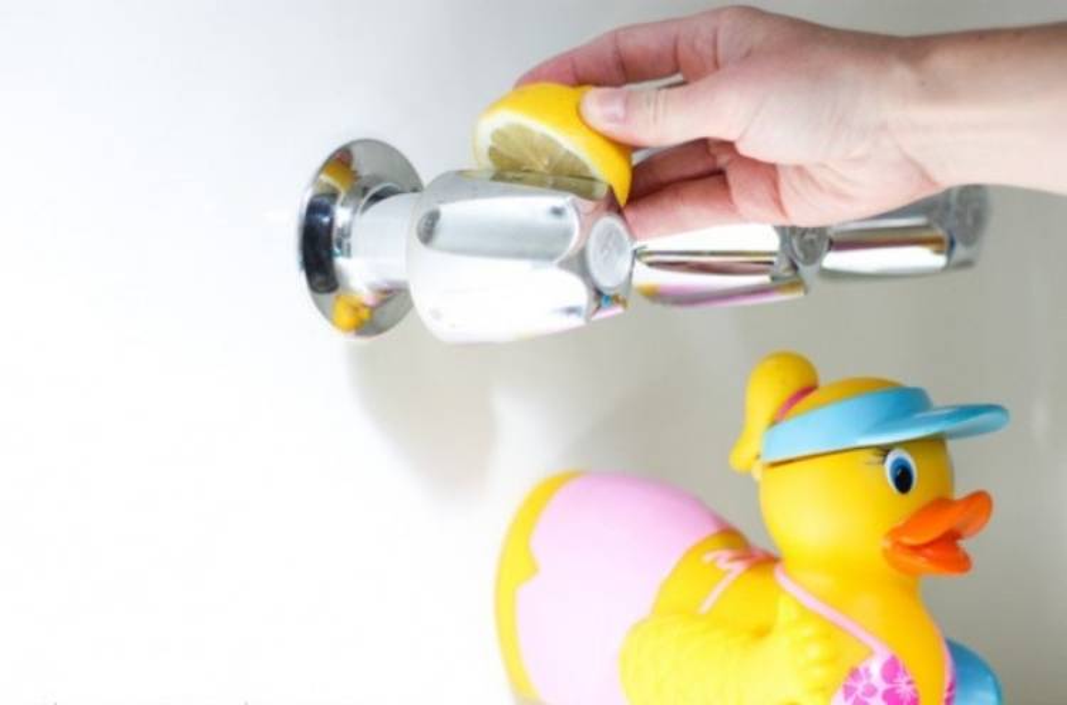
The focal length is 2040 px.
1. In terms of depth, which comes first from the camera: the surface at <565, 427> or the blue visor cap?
blue visor cap
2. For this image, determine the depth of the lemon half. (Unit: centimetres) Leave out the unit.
69.6
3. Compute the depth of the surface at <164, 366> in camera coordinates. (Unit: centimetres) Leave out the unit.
69.9
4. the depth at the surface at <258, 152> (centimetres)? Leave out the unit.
72.6
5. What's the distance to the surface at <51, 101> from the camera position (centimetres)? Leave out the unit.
66.8
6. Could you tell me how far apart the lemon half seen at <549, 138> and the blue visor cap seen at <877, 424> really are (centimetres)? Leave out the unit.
15.7
